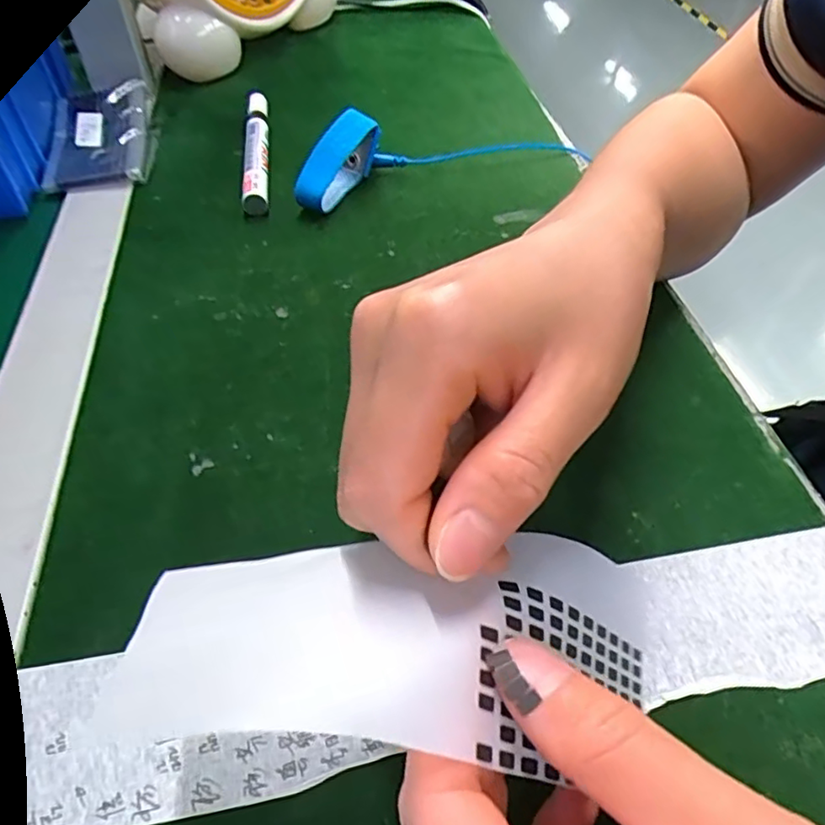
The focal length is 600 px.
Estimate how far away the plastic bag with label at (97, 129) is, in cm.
40.4
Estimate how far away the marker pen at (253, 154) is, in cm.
40.2
